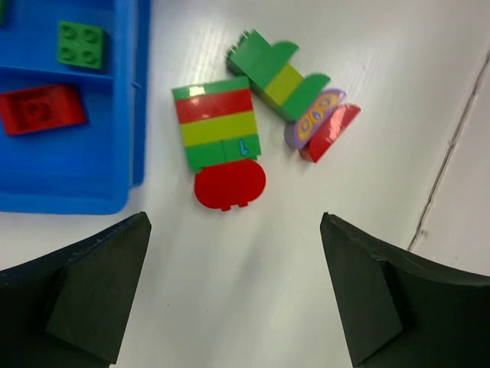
Should the gripper translate right or left in the image frame to increase separation from the green brick at x=80, y=44? Answer in JSON.
=> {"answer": "right"}
In this photo, is the red brick at x=42, y=107 on the left or the right side of the gripper? Answer in JSON.
=> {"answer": "left"}
Compared to the red brick at x=42, y=107, is the green brick at x=80, y=44 down or up on screen? Answer in JSON.
=> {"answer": "up"}
